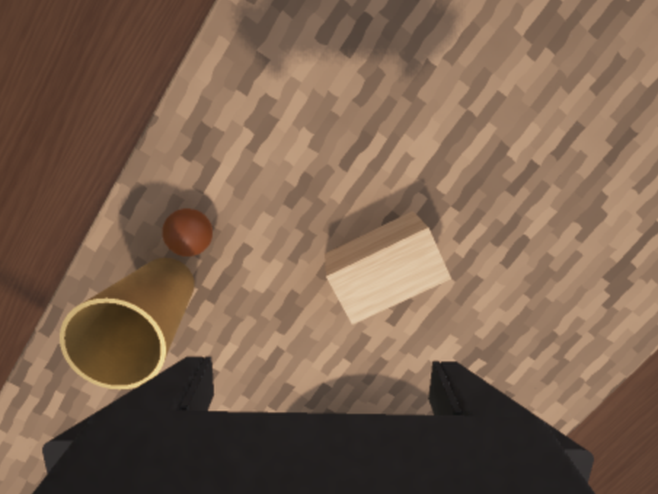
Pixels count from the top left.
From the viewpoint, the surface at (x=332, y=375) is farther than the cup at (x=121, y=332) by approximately 3.4 in.
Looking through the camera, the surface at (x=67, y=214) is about 46.5 in away.
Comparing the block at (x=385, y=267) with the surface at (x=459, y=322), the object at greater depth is the surface at (x=459, y=322).
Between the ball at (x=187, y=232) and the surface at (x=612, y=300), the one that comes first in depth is the ball at (x=187, y=232).
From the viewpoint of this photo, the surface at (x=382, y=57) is 13.1 in away.
